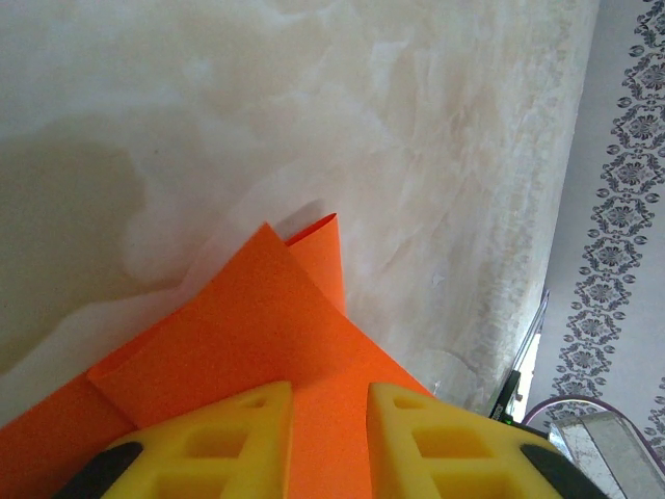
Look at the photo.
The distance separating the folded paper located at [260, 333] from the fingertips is 2.5 cm.
